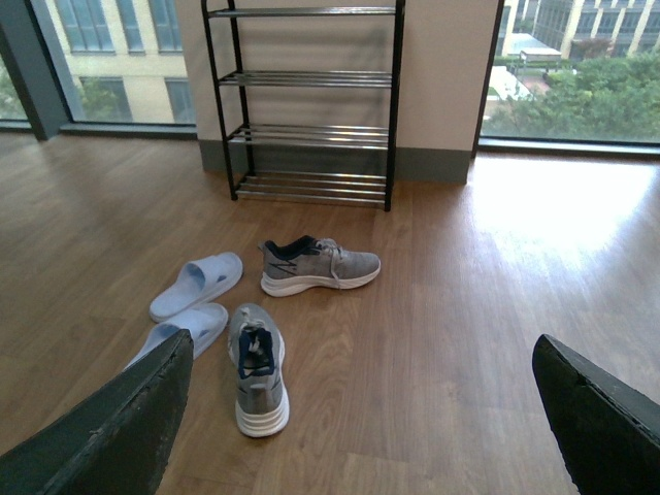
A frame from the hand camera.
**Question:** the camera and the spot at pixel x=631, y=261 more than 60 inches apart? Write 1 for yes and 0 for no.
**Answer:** 0

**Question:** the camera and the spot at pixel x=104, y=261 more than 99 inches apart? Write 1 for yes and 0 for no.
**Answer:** 0

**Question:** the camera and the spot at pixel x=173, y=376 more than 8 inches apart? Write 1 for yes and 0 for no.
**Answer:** 0

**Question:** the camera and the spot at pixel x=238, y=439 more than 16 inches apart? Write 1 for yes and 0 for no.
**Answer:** 1

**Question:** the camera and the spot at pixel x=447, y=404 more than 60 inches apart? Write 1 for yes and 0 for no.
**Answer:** 0

